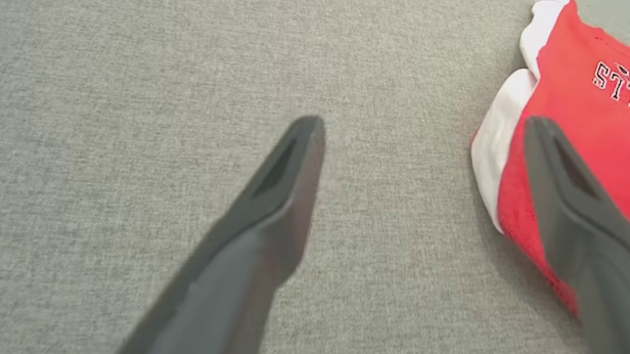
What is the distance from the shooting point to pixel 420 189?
22.5cm

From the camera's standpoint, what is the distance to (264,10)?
28.4 centimetres

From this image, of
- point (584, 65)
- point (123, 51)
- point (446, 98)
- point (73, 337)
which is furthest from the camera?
point (584, 65)

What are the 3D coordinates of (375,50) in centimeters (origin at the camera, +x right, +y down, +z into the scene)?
(3.5, -7.3, 28.0)

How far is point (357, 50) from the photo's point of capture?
27.7cm

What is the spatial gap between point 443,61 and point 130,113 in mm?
170

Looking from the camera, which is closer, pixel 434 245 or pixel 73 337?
pixel 73 337

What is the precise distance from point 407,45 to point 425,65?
1.9 centimetres

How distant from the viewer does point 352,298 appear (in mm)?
192

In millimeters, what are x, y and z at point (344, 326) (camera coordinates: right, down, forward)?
(11, 53, 187)

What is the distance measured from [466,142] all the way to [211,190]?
12.5 cm

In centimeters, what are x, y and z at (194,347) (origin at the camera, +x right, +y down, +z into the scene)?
(-1.5, 2.1, 7.1)

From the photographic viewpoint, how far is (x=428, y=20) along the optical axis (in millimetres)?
313

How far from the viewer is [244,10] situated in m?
0.28

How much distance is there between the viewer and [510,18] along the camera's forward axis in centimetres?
34.2

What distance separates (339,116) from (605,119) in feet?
0.48

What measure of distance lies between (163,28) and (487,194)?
17.9cm

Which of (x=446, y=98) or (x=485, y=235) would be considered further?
(x=446, y=98)

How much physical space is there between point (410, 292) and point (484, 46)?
18.5 centimetres

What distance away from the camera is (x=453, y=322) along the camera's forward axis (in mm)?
193

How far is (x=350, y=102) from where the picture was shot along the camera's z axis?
9.81 inches

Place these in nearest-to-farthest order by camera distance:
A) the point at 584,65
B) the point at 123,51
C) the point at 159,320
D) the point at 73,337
the point at 159,320 → the point at 73,337 → the point at 123,51 → the point at 584,65

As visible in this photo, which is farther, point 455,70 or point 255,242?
point 455,70
